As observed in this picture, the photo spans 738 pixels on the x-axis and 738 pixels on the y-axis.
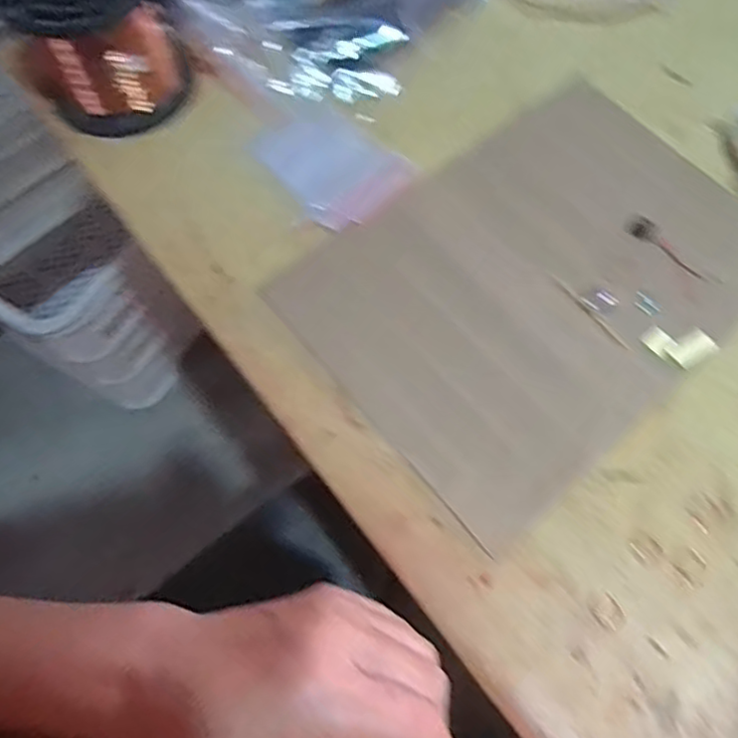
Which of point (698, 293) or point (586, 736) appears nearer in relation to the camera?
point (586, 736)

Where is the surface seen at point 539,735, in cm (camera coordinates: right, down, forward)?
(7.8, 16.5, 30.2)

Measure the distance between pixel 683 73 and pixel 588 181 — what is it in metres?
0.133

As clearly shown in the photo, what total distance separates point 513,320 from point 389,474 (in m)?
0.115

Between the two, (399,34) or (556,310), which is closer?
(556,310)

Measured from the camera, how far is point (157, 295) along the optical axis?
1.011m

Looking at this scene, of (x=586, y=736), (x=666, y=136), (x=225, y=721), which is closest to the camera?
(x=225, y=721)

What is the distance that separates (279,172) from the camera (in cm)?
43.5

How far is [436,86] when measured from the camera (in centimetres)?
45.4

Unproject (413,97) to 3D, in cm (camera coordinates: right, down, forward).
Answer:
(3.2, -18.9, 45.1)

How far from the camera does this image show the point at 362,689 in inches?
9.50

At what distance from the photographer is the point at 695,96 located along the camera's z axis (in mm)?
445

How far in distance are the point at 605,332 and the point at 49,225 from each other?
791mm

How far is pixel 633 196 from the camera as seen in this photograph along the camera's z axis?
41.0 centimetres

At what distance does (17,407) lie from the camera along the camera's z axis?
121.3 cm

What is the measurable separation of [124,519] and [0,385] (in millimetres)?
326

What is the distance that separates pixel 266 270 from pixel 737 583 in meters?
0.313

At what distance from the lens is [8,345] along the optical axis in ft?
3.923

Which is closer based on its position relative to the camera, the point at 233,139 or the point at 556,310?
the point at 556,310

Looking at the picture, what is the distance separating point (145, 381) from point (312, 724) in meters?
0.971

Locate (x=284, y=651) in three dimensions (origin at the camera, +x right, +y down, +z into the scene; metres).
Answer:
(-0.029, 0.102, 0.253)

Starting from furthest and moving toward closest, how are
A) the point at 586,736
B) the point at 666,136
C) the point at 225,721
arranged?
the point at 666,136
the point at 586,736
the point at 225,721

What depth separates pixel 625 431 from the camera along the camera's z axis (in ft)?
1.163
